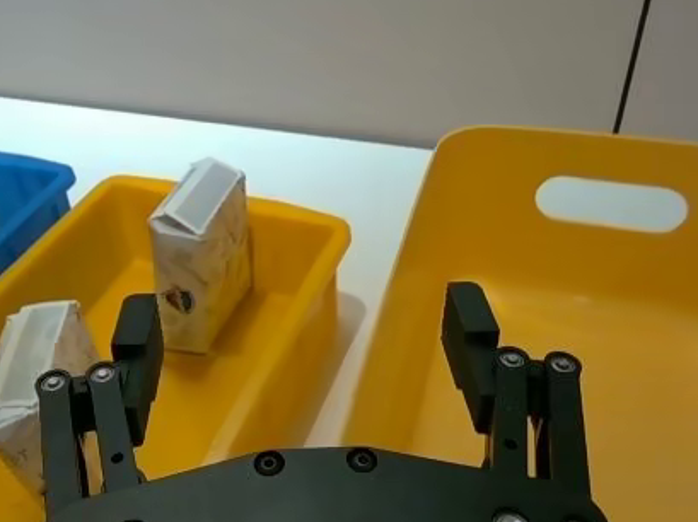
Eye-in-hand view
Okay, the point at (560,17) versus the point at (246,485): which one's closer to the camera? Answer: The point at (246,485).
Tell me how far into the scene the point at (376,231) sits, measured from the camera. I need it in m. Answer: Approx. 0.513 m.
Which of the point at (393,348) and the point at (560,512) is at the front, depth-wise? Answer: The point at (560,512).
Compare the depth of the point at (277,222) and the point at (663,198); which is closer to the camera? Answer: The point at (277,222).
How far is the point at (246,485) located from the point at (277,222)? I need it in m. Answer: Approx. 0.303 m.
